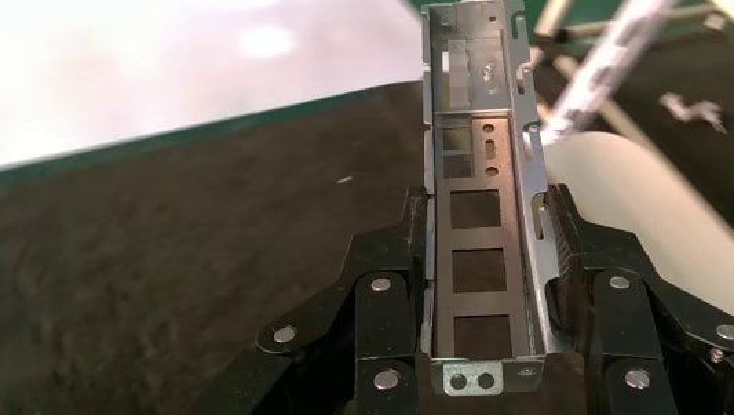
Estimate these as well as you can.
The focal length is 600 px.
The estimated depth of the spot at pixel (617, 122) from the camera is 1.046 meters.
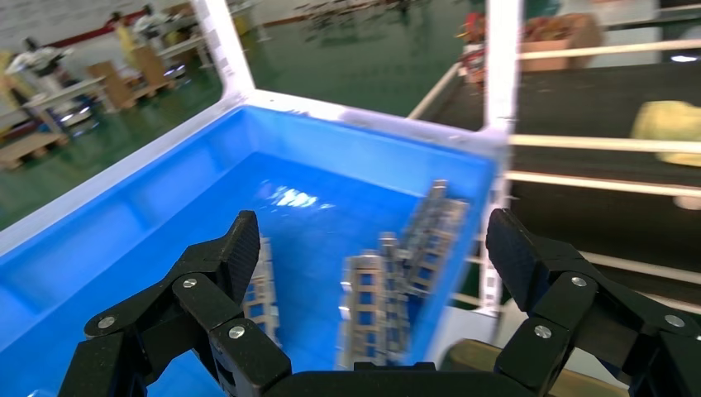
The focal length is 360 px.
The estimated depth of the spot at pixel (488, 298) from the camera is 0.700 meters.
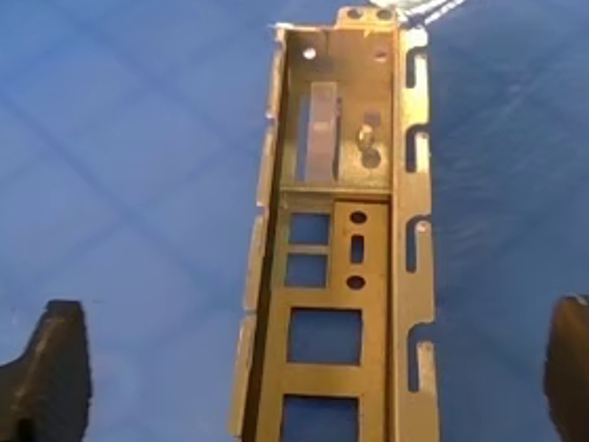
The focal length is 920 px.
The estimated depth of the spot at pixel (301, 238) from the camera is 0.206 meters.
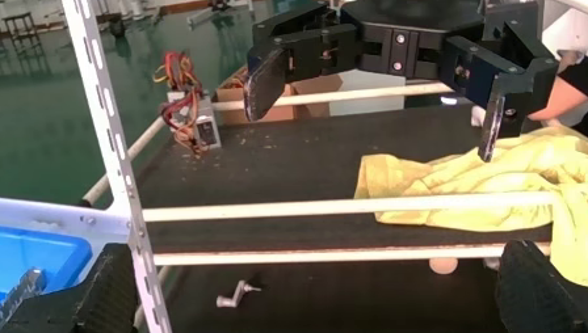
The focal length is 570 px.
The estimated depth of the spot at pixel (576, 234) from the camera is 1.320 meters.
